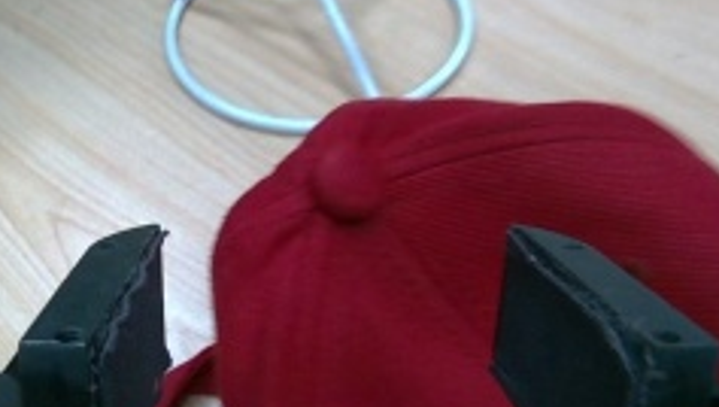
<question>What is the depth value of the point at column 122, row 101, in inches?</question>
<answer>It's 10.5 inches away.</answer>
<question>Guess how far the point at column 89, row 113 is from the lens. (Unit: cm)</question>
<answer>That's 26.3 centimetres.</answer>
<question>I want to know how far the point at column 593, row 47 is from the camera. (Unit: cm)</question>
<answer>I'd estimate 29.4 centimetres.</answer>
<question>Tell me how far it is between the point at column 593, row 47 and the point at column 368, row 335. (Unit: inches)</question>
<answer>It comes to 6.8 inches.</answer>
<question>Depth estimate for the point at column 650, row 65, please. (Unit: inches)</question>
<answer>Roughly 11.3 inches.</answer>
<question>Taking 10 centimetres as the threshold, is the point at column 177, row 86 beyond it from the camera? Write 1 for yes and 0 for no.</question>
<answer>1</answer>
